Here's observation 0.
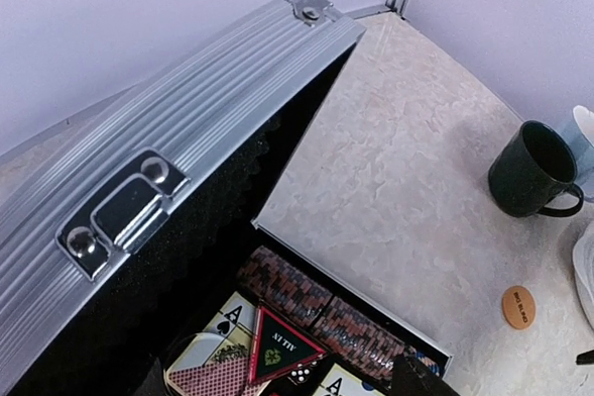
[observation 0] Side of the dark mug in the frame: right.
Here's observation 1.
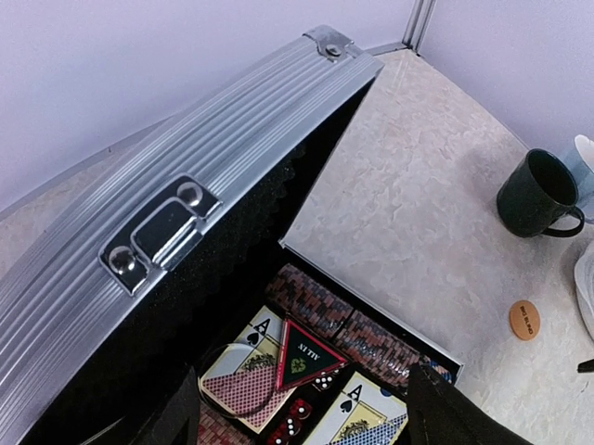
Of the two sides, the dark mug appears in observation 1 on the right.
